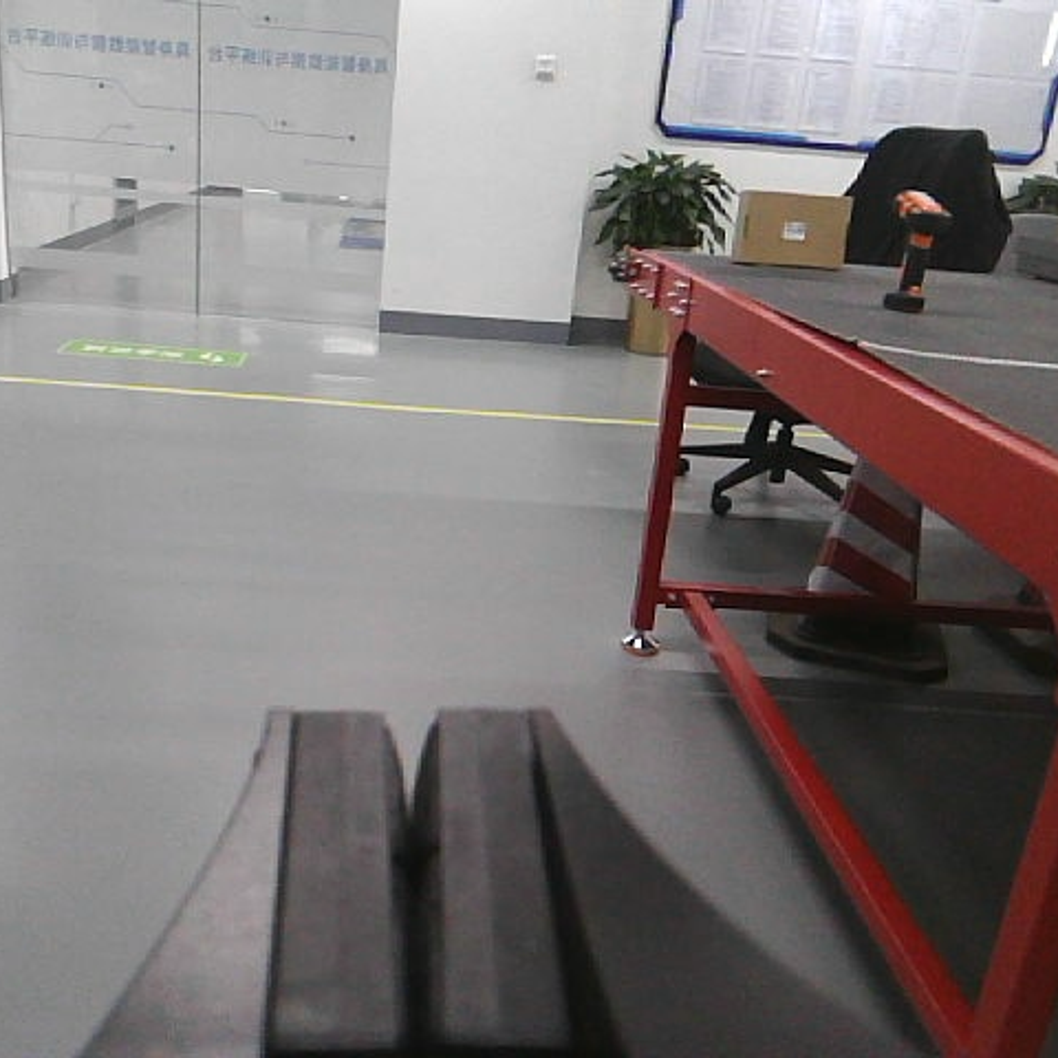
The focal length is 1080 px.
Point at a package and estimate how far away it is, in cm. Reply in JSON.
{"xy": [785, 230], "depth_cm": 229.3}
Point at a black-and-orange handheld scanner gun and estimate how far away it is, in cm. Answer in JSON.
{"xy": [926, 219], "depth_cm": 168.9}
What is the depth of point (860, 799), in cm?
178.1
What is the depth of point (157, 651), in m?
2.072
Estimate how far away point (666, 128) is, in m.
5.299
